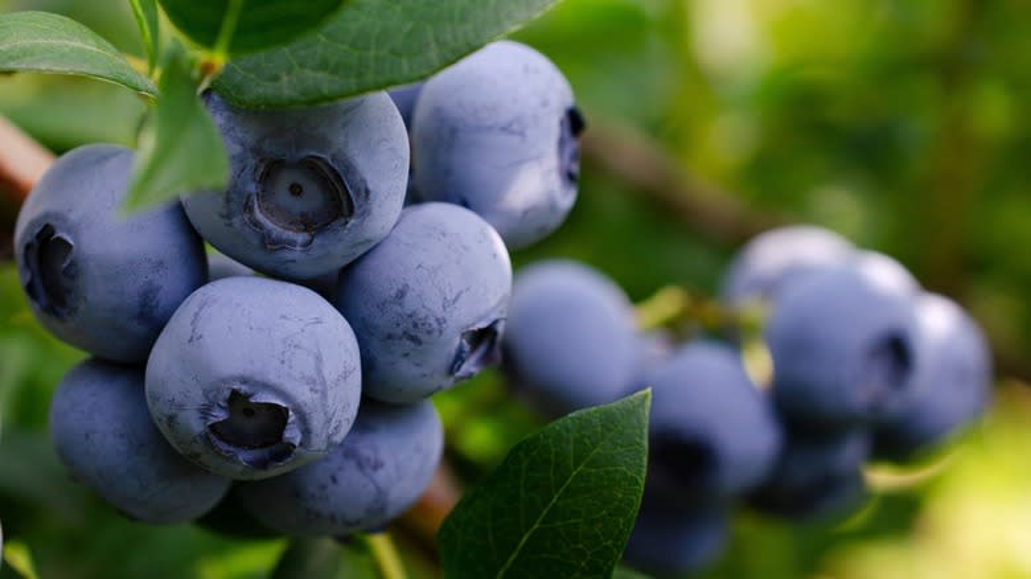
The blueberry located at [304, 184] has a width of 0.6 inches.
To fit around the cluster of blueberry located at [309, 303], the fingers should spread 1.8 inches.
